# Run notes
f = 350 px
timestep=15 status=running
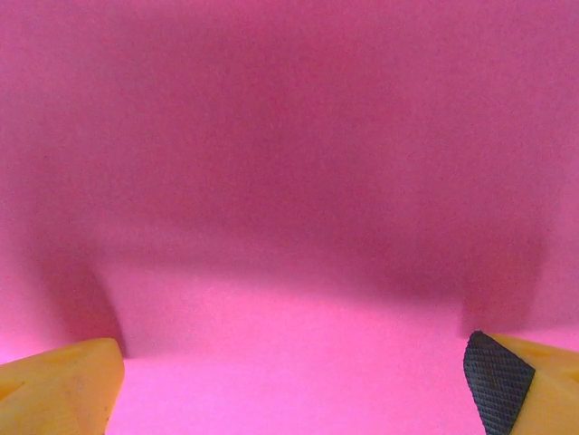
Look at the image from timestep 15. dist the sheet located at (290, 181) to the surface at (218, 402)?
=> 2.8 inches.
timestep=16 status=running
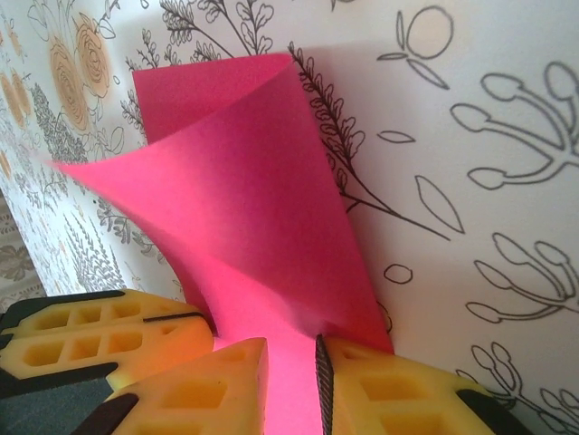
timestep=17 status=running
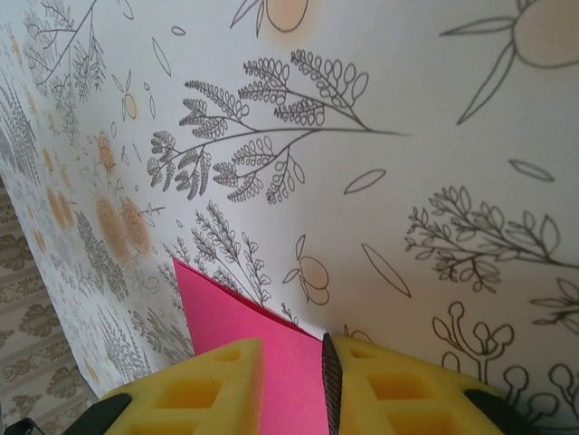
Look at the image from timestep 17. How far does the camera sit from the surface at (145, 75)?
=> 4.7 inches.
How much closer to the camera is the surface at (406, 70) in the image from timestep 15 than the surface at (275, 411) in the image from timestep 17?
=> 2.2 inches.
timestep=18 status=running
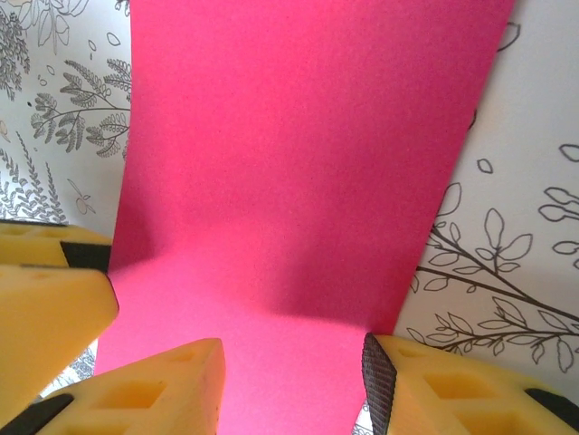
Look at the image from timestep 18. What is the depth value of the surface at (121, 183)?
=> 5.4 inches.
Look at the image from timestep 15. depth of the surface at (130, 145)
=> 3.0 inches.
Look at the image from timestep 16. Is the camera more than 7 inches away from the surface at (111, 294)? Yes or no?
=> No.
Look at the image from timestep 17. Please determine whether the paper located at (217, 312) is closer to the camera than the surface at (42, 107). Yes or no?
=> Yes.
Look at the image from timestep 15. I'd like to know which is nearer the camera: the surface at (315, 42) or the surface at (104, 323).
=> The surface at (315, 42).
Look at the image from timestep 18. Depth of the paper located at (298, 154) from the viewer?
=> 3.3 inches.
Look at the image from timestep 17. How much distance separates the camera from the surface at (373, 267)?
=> 2.9 inches.
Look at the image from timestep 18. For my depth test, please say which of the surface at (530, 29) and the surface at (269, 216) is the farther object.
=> The surface at (269, 216).
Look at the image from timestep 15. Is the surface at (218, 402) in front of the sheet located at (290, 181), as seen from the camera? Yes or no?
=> No.
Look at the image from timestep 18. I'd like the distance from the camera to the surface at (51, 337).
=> 3.3 inches.
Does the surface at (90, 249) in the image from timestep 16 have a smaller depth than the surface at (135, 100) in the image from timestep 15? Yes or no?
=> No.
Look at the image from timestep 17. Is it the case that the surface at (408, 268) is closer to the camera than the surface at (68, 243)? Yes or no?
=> Yes.
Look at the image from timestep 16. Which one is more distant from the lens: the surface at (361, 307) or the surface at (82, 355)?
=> The surface at (82, 355).
